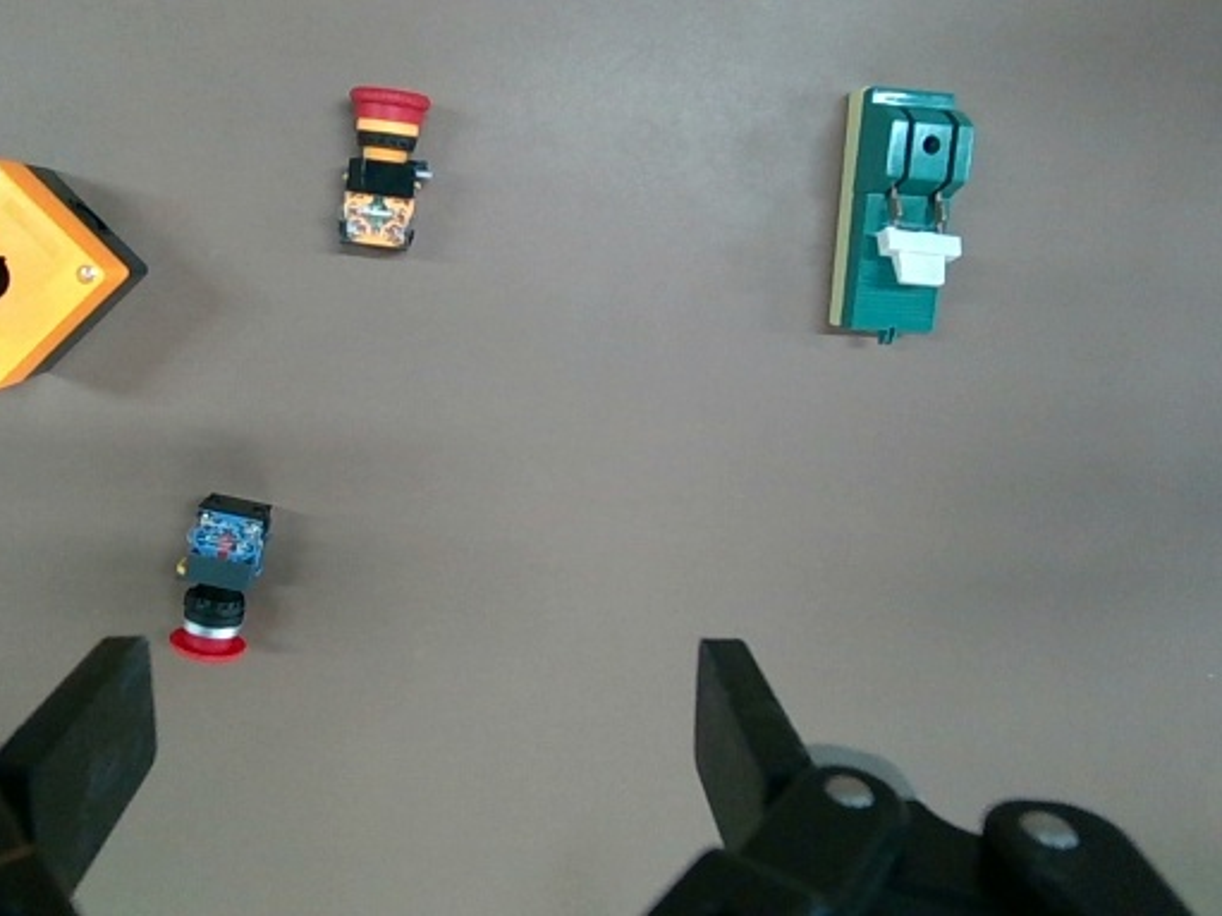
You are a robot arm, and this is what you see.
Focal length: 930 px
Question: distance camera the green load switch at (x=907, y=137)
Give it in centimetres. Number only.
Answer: 43.1

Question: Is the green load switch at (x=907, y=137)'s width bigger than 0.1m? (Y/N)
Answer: N

